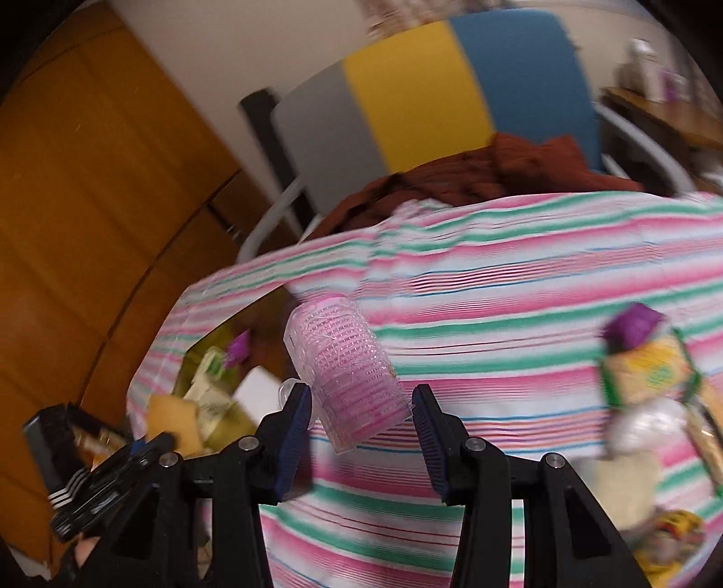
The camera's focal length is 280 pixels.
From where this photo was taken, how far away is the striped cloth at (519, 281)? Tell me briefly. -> About 0.271 m from the camera.
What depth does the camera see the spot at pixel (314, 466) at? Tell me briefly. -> The camera is 0.250 m from the spot at pixel (314, 466).
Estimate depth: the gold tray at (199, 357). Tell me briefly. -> Its depth is about 0.472 m.
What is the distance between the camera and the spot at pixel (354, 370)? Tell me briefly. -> Approximately 0.117 m.
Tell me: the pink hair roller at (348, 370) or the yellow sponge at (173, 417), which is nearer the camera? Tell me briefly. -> The pink hair roller is the nearer one.
